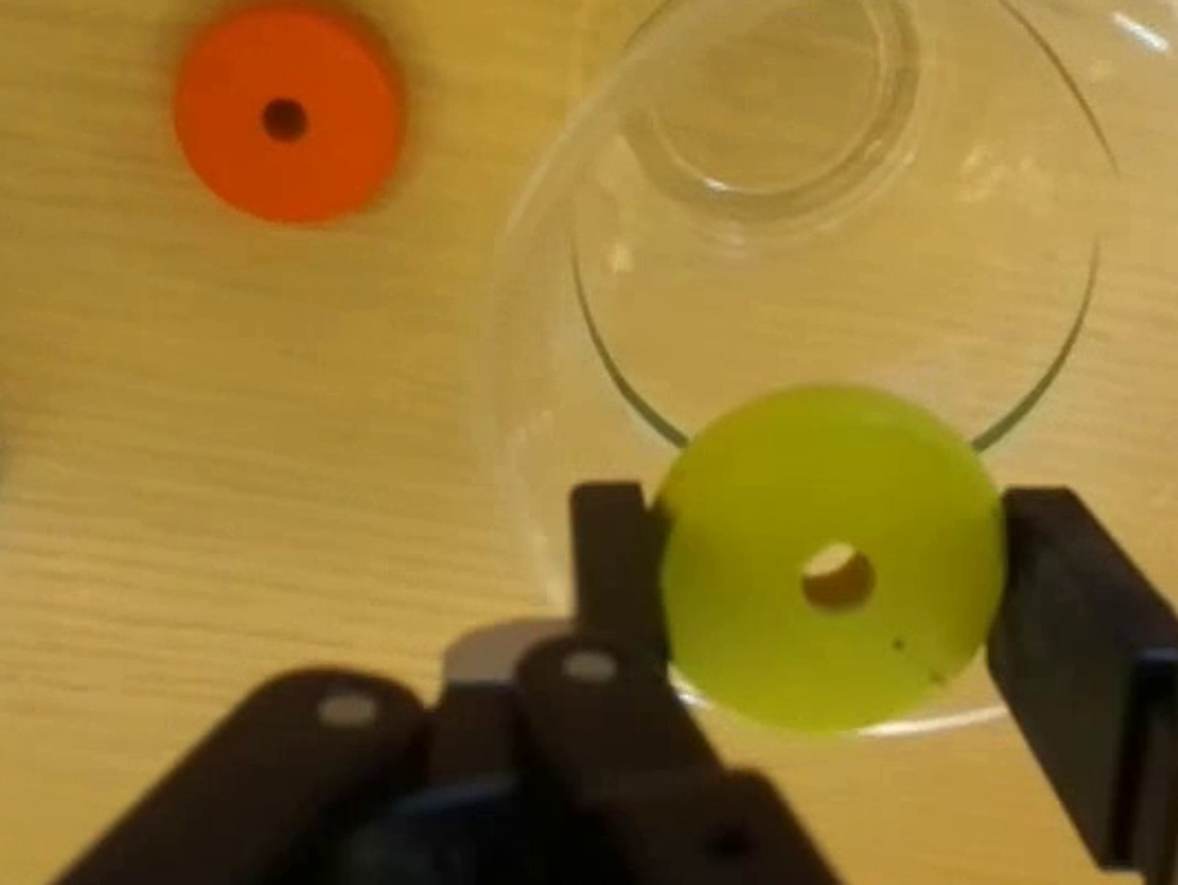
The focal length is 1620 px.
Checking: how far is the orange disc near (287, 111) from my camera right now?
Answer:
26.2 centimetres from the camera.
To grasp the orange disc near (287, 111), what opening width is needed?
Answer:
The orange disc near (287, 111): about 3.6 centimetres.
